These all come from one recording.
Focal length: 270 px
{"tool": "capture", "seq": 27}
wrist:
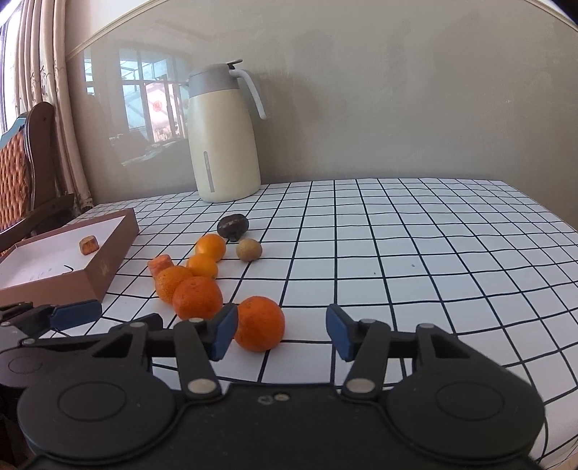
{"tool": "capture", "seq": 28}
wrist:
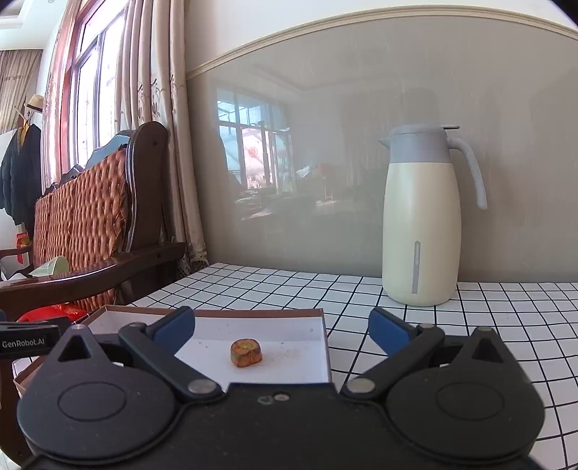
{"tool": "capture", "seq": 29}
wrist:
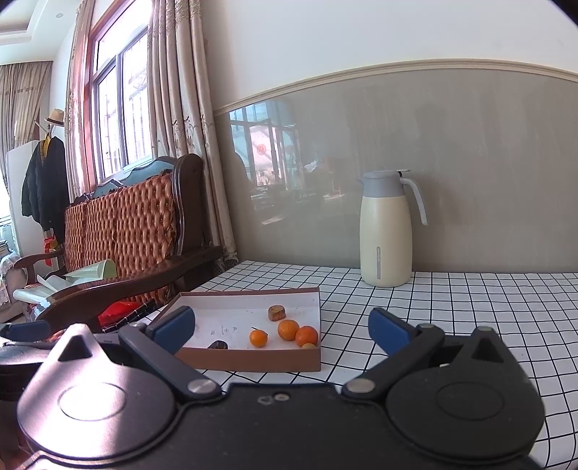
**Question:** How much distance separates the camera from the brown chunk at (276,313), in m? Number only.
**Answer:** 0.52

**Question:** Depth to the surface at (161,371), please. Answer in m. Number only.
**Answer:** 0.06

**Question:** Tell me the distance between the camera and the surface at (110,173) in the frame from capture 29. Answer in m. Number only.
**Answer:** 1.72

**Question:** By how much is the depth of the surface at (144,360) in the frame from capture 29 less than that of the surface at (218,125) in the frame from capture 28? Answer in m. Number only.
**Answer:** 0.56

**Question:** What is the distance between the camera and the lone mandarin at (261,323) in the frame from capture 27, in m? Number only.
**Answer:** 0.17

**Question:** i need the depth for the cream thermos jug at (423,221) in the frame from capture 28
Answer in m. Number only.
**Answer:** 0.33

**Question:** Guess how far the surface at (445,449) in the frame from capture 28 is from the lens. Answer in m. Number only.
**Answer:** 0.03

